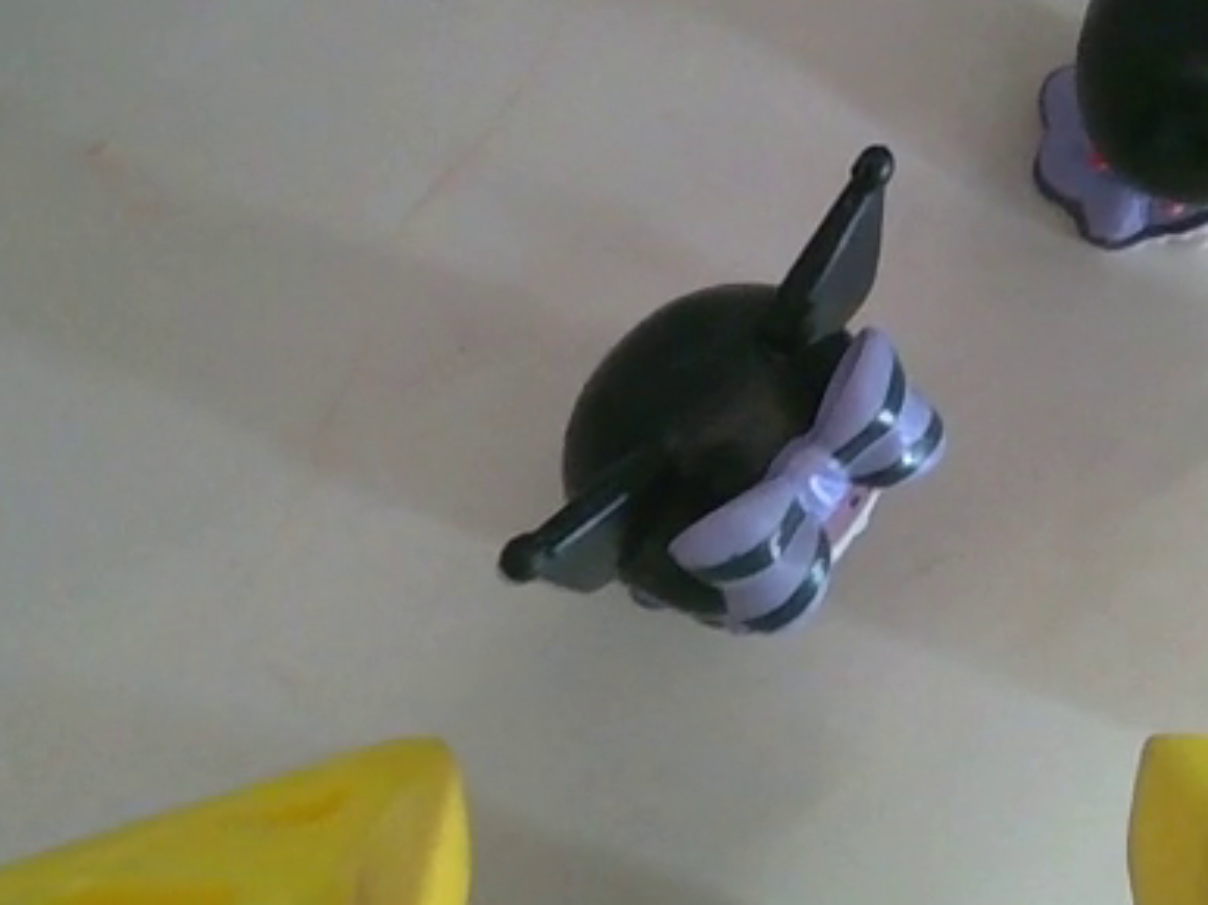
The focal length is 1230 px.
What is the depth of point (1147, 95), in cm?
15.4
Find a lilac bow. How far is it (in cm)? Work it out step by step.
Pixel: (760, 547)
Opposite edges: (722, 599), (911, 387)
Size in the image = sqrt((911 - 722)^2 + (599 - 387)^2) = 284 px
Physical size: about 2.8 cm
Depth = focal length * physical size / size in the image = 1230 * 2.8 / 284 = 12.1 cm
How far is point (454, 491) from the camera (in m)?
0.167
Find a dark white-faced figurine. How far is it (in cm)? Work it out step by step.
Pixel: (738, 438)
Opposite edges: (644, 320), (872, 505)
Size in the image = sqrt((872 - 644)^2 + (505 - 320)^2) = 294 px
Physical size: about 3.2 cm
Depth = focal length * physical size / size in the image = 1230 * 3.2 / 294 = 13.4 cm
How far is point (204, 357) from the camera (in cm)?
16.7
